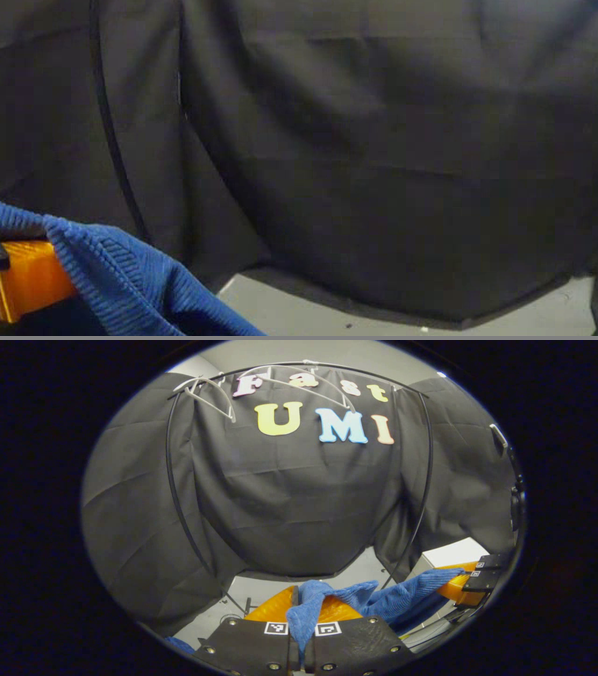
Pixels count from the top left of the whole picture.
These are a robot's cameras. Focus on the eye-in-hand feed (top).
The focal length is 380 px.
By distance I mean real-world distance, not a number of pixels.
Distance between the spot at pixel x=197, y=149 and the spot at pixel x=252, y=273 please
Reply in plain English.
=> That's roughly 0.548 m.
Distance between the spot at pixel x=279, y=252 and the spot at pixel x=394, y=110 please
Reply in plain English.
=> That's roughly 0.659 m.
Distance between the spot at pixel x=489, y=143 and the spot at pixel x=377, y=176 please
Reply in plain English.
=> That's roughly 0.309 m.
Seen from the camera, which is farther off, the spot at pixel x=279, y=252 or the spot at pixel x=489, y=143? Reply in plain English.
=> That's the spot at pixel x=279, y=252.
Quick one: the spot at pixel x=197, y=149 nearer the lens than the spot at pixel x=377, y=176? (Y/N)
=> N
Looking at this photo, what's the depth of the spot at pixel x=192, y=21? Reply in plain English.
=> 1.010 m or so.
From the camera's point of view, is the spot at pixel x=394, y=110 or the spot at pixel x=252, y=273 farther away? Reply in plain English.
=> I think the spot at pixel x=252, y=273.
